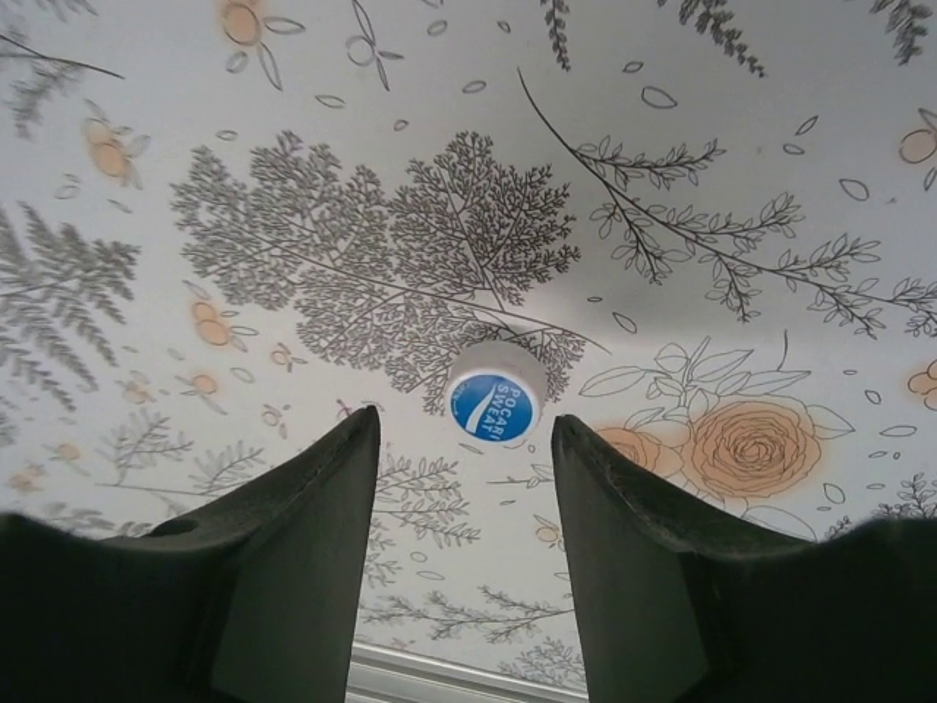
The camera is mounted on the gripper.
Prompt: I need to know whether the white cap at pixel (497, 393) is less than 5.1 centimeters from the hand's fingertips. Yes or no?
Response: Yes

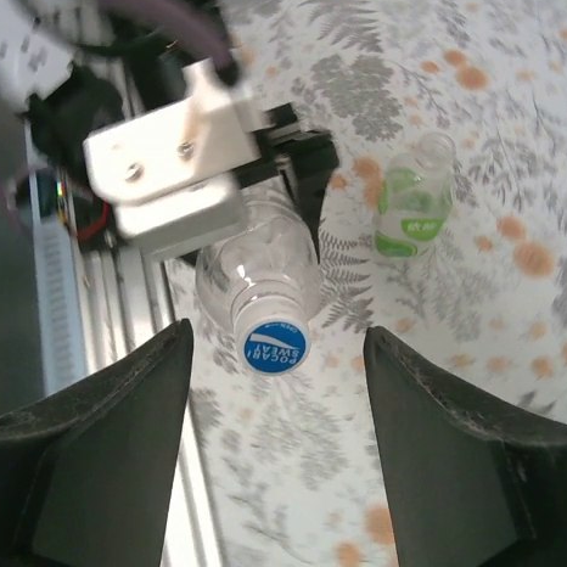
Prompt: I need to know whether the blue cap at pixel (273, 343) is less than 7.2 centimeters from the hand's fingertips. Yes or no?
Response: Yes

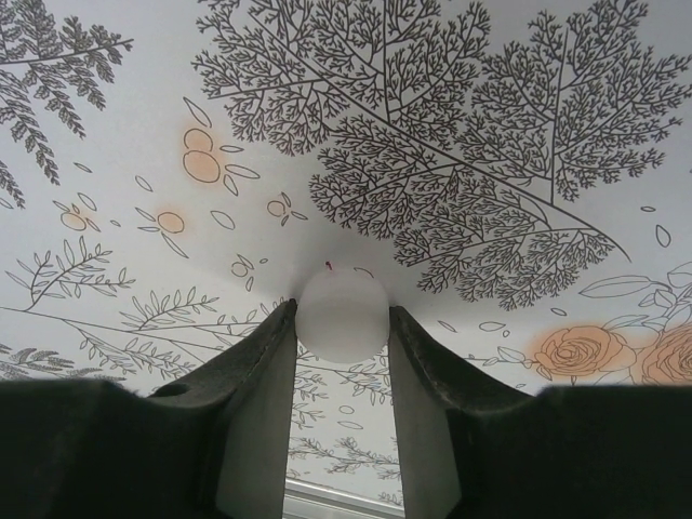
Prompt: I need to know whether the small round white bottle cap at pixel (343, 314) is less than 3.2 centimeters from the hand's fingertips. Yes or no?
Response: Yes

